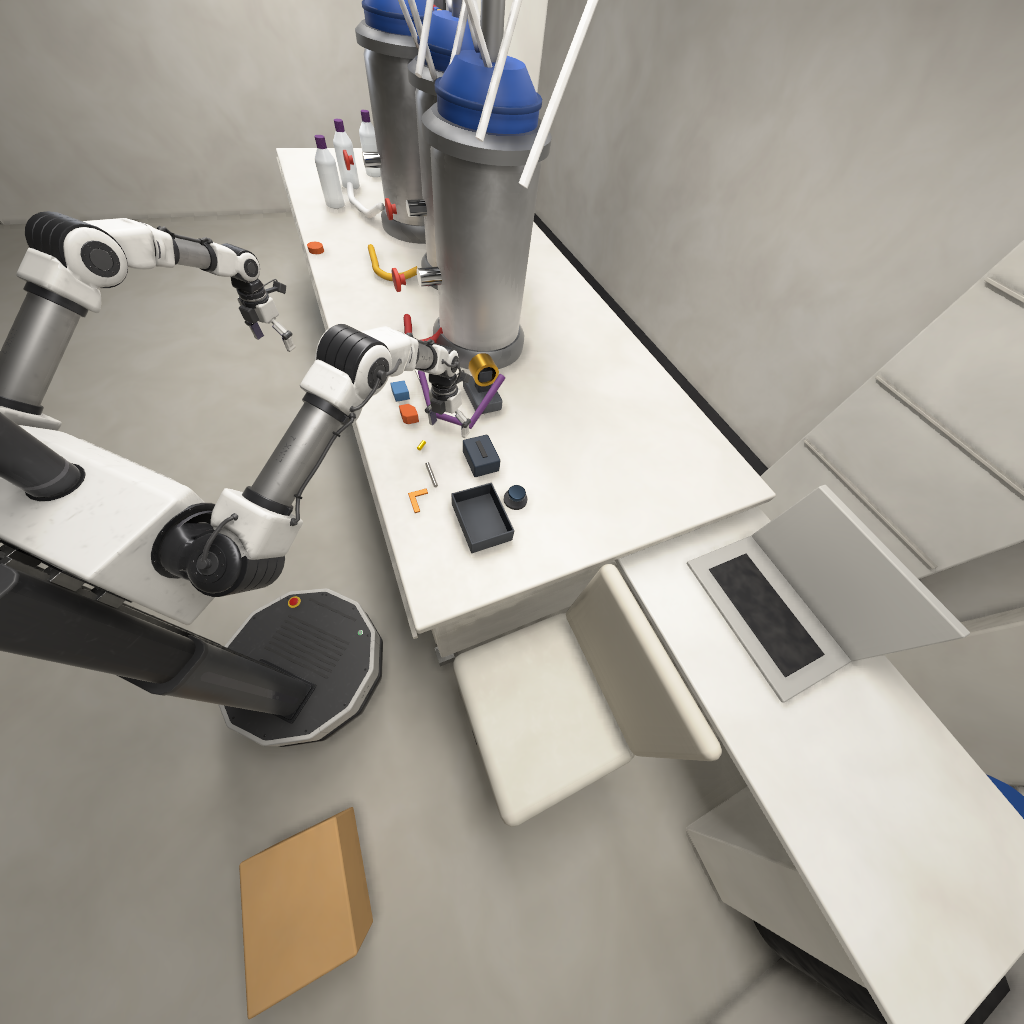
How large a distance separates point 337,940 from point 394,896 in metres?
0.269

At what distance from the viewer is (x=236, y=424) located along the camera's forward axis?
2286mm

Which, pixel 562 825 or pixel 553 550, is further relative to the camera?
pixel 562 825

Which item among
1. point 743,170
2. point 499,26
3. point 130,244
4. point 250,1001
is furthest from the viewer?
point 743,170

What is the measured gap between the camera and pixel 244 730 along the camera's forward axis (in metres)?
1.298

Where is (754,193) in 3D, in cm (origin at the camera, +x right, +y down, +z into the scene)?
(133.7, -175.6, 208.3)

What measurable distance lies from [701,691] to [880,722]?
0.524m

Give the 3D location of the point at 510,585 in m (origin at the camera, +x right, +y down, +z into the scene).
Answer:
(-0.004, 0.205, 1.051)

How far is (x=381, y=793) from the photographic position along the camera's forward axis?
1451 mm

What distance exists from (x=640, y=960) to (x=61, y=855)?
199.3 cm

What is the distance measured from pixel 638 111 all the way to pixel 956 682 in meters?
3.787

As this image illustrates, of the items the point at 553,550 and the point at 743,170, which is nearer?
the point at 553,550

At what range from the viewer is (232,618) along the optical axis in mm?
1716

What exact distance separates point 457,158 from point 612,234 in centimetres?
271.2

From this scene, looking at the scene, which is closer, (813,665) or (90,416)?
(813,665)

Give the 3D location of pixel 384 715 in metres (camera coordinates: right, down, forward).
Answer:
(-0.535, 0.854, 1.586)

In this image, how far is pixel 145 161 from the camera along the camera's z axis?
121.65 inches

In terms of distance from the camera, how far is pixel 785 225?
199.1 centimetres

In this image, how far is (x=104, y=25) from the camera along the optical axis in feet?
8.365

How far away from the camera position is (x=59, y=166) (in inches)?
115.91

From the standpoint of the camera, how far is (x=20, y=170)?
288.9 cm

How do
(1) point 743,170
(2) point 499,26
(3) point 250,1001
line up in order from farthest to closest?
(1) point 743,170 → (3) point 250,1001 → (2) point 499,26

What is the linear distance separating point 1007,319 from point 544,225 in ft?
12.482
